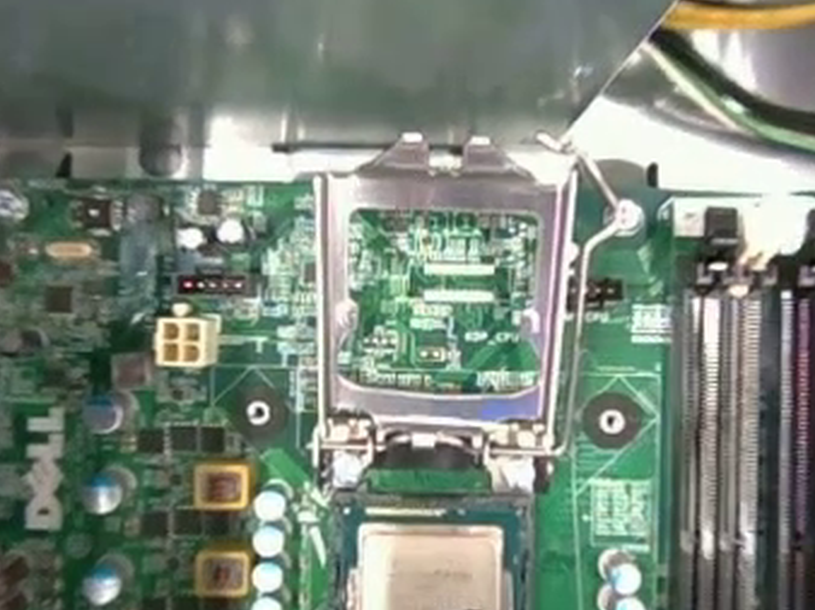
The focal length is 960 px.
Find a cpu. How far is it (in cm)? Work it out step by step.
Position in the image: (432, 577)
Opposite edges: (353, 602), (505, 602)
Size in pixels = 505 - 353 = 152 px
Real size ≈ 3.2 cm
Distance = focal length · real size / size in pixels = 960 · 3.2 / 152 = 20.2 cm
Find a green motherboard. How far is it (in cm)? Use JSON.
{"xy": [109, 420], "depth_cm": 19.8}
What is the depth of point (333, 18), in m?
0.113
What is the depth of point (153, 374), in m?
0.206
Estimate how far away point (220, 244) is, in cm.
20.6
